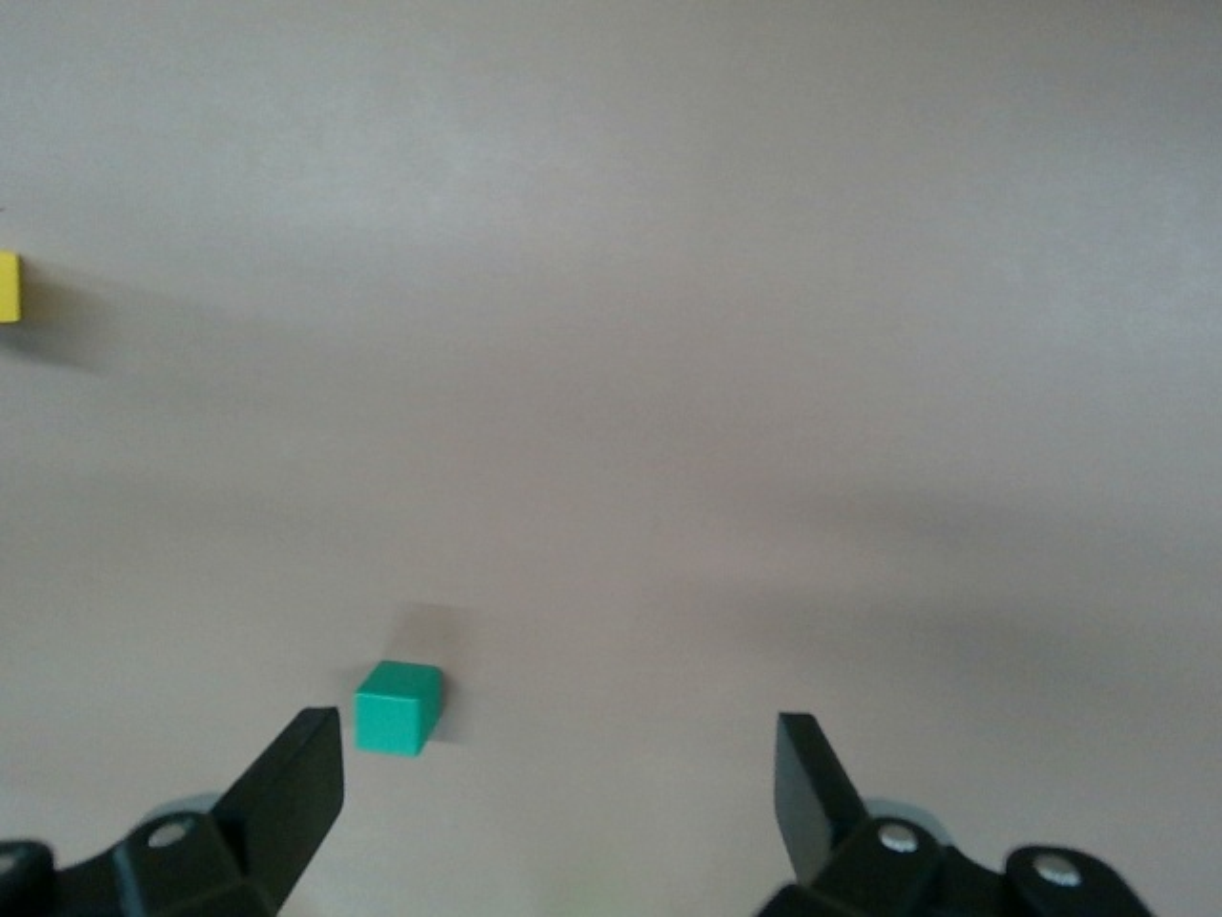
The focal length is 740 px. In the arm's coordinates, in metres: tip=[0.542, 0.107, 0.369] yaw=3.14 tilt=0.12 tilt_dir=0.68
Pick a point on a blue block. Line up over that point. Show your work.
Blue block: pixel (401, 692)
Spot straight below the gripper: (642, 446)
Error right in the image ≈ -0.177 m
Error up in the image ≈ -0.176 m
Image right, in the arm's axes = (cos(yaw), sin(yaw)) = (cos(3.14), sin(3.14)) = (-1.000, 0.002)
Image up, in the arm's axes = (-sin(yaw), cos(yaw)) = (-0.002, -1.000)
Move = error right × image right + error up × image up = -0.177 × (-1.000, 0.002) + (-0.176) × (-0.002, -1.000) = (0.177, 0.176) m
Goal = tip + move = (0.542, 0.107) + (0.177, 0.176) = (0.719, 0.283) m
Distance to move = √(0.177² + 0.176²) = 0.250 m
Lined up to begin with (within 0.02 m)? 0.250 ≥ 0.02, so no
